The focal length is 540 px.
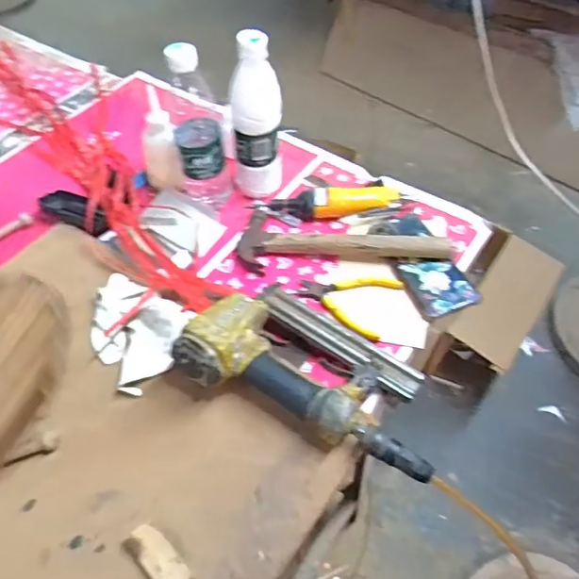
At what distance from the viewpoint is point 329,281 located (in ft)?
2.23

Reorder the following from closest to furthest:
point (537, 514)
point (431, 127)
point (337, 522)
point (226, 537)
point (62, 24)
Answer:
point (226, 537), point (337, 522), point (537, 514), point (431, 127), point (62, 24)

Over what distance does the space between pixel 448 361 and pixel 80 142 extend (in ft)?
3.15

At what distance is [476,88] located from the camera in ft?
5.05

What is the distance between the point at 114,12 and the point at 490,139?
61.53 inches

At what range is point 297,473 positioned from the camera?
0.53 metres

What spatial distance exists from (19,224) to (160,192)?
0.19 meters

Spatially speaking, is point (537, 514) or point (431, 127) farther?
point (431, 127)

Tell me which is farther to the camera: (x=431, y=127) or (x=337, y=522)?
(x=431, y=127)

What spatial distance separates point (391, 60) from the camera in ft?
5.72

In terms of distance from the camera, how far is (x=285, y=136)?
0.82 metres

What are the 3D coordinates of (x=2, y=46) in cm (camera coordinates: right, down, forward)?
(-52.9, -44.8, 99.5)

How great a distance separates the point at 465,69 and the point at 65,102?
1141mm

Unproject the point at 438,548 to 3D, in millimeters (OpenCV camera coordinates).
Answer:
(287, 496, 1036)

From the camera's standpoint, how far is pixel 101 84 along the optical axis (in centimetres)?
93.8

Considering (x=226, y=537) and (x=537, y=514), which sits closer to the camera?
(x=226, y=537)

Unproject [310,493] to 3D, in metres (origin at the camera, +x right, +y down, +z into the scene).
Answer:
(0.020, 0.195, 0.517)

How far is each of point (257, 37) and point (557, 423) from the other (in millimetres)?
915

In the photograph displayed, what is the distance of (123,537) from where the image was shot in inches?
19.44

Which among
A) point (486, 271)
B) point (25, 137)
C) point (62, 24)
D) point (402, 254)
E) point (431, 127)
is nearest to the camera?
point (402, 254)

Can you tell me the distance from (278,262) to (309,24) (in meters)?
1.54

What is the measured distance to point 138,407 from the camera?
22.45 inches

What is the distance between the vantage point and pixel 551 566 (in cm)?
69.9
